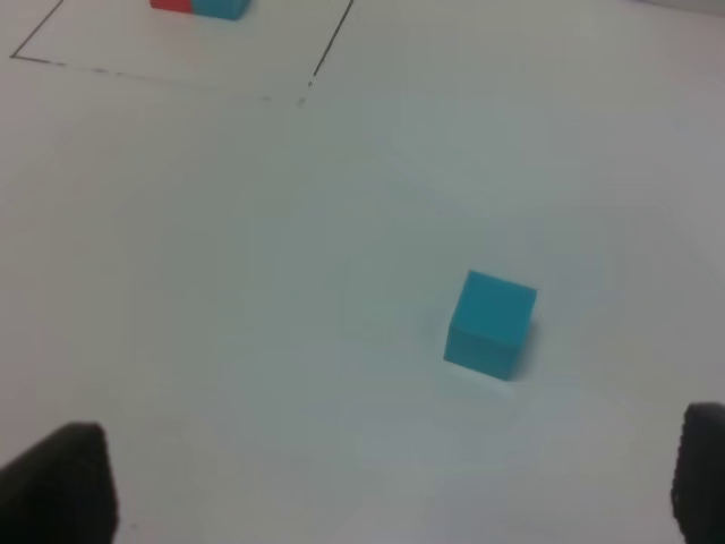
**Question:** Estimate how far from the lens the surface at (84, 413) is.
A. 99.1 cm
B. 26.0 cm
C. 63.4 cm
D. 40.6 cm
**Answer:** D

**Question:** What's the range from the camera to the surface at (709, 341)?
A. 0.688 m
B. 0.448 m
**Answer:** B

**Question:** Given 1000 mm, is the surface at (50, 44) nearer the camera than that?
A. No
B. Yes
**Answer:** B

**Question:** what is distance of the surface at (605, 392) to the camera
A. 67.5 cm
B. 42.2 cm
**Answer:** B

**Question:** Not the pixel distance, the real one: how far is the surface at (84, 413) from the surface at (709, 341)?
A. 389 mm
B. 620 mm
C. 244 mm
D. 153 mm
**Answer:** A

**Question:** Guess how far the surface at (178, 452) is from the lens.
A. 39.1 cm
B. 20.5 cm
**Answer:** A

